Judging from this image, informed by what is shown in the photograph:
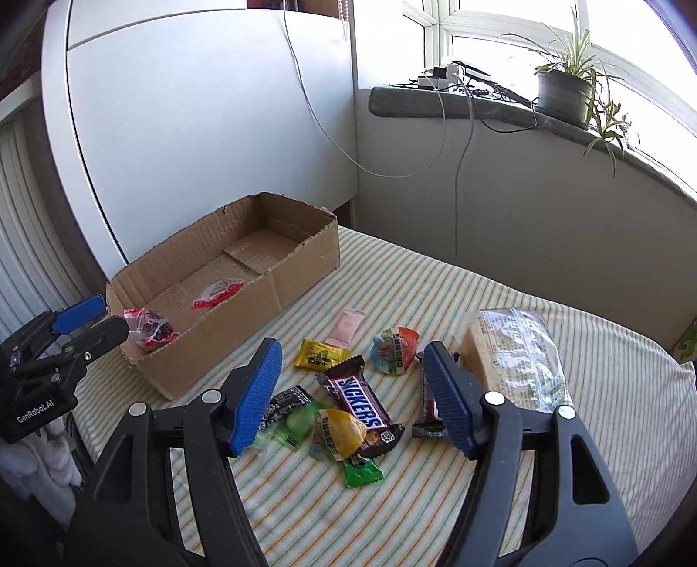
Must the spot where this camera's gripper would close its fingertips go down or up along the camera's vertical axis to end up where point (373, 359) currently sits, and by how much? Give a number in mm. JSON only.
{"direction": "down", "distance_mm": 35}

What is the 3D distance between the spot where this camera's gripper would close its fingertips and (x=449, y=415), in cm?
6.4

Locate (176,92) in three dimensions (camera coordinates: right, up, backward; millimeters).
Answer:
(-253, 266, -260)

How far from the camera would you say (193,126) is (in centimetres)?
31.4

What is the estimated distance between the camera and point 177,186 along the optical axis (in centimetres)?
33.5

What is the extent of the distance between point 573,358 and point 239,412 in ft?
0.967

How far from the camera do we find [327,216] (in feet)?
0.973

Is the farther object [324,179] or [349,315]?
[324,179]

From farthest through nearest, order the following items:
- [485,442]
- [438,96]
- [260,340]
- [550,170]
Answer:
[438,96] → [550,170] → [260,340] → [485,442]

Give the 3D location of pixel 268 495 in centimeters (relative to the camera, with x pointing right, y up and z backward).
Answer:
(-5.8, -15.6, -13.5)

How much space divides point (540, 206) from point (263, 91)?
61.0cm

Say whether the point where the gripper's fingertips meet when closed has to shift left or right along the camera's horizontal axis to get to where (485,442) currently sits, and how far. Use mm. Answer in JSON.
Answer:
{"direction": "right", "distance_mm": 36}

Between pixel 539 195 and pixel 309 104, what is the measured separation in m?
0.533

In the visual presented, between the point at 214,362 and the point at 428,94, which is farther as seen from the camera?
the point at 428,94

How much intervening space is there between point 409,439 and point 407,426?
0.038 ft

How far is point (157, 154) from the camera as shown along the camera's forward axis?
28.4 centimetres

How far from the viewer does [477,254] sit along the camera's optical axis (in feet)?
2.062

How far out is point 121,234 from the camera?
0.277m

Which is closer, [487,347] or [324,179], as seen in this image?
[487,347]

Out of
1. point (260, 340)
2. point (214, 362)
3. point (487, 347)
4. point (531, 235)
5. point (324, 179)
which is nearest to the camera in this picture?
point (487, 347)

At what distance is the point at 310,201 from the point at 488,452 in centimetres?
62.4

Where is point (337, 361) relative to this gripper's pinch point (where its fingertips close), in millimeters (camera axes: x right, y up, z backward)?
(-12, -37, -92)

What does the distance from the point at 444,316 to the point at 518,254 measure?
44.3 centimetres

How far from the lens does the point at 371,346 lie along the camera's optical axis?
0.238 m

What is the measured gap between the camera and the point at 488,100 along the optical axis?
0.417 m

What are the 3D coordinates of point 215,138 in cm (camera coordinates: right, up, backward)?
(-21.9, 22.2, -35.6)

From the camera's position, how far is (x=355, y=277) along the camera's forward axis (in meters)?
0.308
